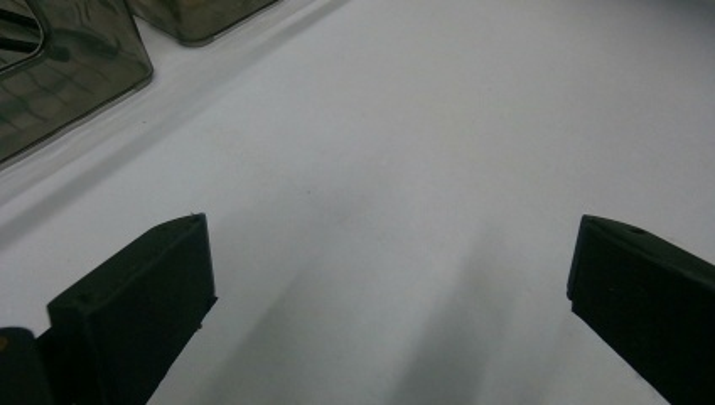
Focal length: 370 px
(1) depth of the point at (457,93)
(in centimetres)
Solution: 18.7
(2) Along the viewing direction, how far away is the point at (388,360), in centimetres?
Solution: 11.2
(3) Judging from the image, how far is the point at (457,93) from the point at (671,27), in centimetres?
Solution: 19.0
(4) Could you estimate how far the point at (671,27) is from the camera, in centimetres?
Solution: 25.2
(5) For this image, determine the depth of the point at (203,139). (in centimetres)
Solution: 15.4
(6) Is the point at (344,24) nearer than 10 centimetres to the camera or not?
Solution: Nope
